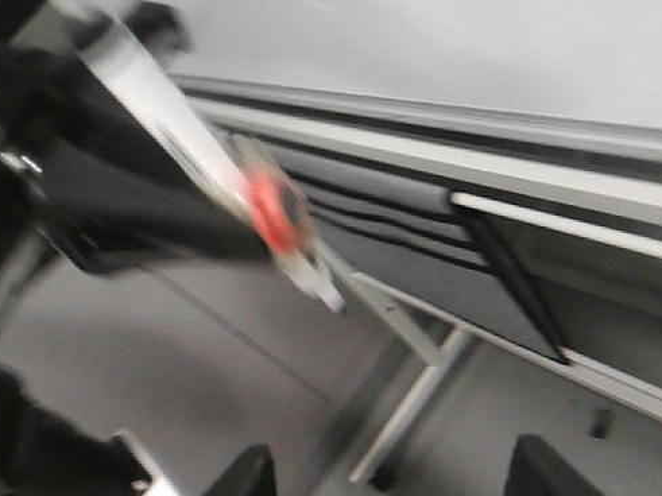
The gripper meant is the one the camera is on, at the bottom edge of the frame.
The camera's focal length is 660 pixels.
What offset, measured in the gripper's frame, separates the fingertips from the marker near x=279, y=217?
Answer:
Left 36 mm; up 24 mm; forward 111 mm.
